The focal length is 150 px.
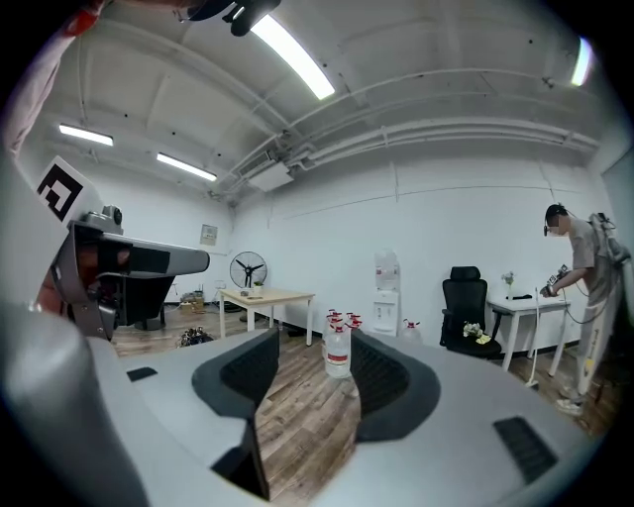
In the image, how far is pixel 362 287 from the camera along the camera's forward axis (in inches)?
75.15

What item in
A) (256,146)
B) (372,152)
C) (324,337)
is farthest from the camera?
(256,146)

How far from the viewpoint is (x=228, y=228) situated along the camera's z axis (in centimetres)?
390.0

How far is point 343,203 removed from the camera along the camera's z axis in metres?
2.215

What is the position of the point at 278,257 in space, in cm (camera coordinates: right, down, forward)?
(-73.0, 3.7, 280.2)

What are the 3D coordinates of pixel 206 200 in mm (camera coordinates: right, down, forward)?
(-2956, -1490, 3327)

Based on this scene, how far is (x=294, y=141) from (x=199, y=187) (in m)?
2.720

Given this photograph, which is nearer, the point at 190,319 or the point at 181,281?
the point at 190,319

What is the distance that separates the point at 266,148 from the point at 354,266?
2.507 m

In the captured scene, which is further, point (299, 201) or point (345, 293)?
point (299, 201)

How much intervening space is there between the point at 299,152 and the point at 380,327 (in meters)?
2.671

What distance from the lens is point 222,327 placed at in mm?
1741

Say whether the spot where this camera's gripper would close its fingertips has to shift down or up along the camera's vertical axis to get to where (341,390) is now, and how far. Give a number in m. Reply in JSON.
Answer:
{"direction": "down", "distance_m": 1.081}

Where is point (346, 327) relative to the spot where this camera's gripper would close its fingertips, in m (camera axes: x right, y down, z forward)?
(0.316, 0.702, 1.369)

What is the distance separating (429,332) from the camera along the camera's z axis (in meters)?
1.387

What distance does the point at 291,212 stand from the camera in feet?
9.140

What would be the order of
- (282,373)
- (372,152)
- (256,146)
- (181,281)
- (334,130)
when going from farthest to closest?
(181,281), (256,146), (372,152), (334,130), (282,373)

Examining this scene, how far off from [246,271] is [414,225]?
9.534 feet

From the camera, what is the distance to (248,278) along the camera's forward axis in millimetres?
2762

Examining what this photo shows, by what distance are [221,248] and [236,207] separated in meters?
1.314

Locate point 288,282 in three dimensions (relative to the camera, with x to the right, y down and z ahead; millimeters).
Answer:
(-500, 474, 2594)

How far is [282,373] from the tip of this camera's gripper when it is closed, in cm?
156.6

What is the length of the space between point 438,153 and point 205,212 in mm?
4992

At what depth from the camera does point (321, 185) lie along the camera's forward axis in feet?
8.180

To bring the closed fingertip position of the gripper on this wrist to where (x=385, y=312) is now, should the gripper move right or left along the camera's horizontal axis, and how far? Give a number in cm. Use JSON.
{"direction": "right", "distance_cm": 75.8}

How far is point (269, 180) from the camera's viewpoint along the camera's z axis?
2610 mm

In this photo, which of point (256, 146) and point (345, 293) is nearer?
point (345, 293)
